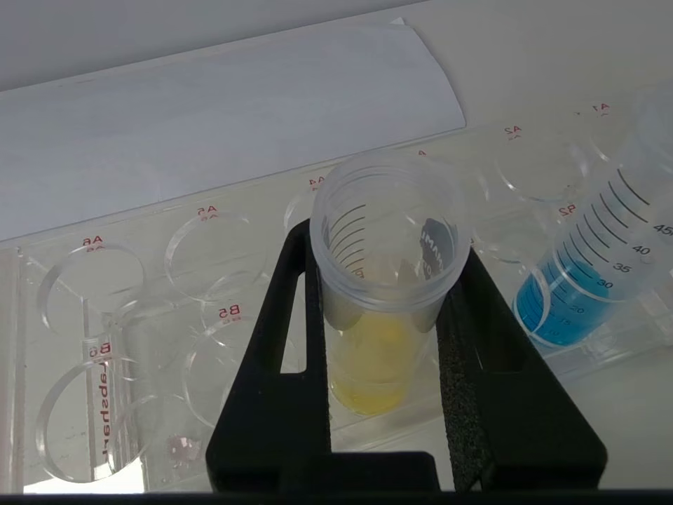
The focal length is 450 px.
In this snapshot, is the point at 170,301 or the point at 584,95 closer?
the point at 170,301

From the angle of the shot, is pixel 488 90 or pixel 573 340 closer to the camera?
pixel 573 340

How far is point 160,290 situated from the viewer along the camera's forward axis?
0.686ft

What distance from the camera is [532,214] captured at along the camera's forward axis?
219 millimetres

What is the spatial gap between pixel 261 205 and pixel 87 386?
0.112m

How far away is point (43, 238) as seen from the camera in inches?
8.84

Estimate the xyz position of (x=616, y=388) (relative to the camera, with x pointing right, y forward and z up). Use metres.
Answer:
(0.117, 0.187, -0.057)

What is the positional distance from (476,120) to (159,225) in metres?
0.183

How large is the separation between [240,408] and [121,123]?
23.5 cm

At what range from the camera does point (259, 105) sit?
26.3cm

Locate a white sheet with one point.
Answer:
(174, 120)

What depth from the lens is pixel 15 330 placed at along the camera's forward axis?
0.202 m

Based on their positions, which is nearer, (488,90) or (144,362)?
(144,362)

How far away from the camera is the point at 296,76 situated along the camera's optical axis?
0.274 m

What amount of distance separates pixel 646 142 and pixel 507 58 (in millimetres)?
215

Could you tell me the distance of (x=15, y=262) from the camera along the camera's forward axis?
0.218 meters

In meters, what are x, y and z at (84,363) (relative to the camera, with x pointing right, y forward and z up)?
(-0.108, 0.194, -0.048)

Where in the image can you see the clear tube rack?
(104, 294)

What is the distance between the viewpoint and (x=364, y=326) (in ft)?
0.345
